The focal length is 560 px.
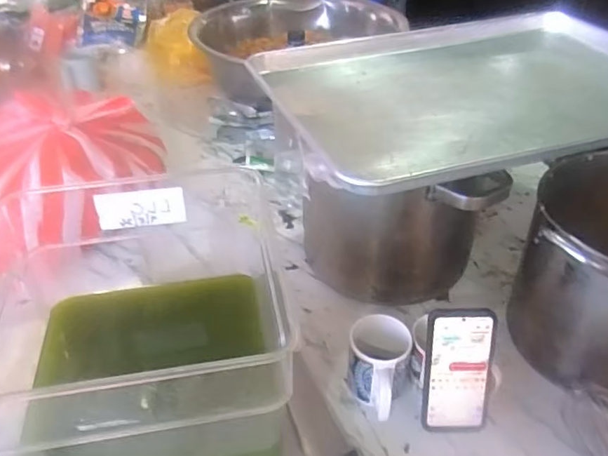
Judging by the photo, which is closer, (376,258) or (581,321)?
(581,321)

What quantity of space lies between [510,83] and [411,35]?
0.679ft

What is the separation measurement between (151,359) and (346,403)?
26.6 centimetres

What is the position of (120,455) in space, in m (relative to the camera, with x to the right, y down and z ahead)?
(-0.220, 0.273, 0.665)

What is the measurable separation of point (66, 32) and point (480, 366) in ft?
5.175

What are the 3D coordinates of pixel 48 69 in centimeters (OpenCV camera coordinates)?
(-77.0, -47.8, 166.4)

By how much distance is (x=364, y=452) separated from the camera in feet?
2.292

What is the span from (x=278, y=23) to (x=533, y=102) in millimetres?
1076

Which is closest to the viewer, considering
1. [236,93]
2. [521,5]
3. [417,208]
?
[417,208]

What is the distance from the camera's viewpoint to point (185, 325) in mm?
721

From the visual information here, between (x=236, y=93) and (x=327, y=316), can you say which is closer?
(x=327, y=316)

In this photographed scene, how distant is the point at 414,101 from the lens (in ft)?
2.708

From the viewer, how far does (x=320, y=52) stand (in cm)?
91.9

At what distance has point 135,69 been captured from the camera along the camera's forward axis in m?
1.590

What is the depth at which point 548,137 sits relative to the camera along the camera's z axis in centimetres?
72.4

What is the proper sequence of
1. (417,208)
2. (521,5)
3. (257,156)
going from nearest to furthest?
(417,208), (257,156), (521,5)

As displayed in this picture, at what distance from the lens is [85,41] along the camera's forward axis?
1687 mm

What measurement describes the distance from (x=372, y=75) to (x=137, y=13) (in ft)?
3.730

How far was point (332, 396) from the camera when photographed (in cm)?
76.0

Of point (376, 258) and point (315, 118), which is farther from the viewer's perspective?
point (376, 258)

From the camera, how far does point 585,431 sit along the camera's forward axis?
0.697 metres

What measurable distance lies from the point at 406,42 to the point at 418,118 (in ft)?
0.864

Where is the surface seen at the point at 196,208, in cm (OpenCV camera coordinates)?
(-19.4, -3.5, 99.8)
